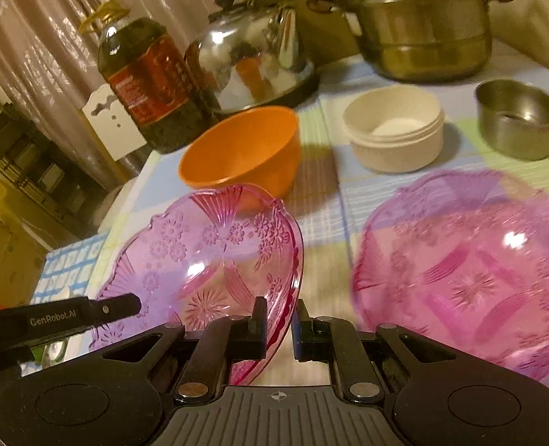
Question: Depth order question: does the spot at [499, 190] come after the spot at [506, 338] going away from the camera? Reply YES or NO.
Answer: YES.

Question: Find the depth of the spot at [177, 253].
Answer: 0.221 metres.

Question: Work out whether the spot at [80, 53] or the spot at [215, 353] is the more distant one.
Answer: The spot at [80, 53].

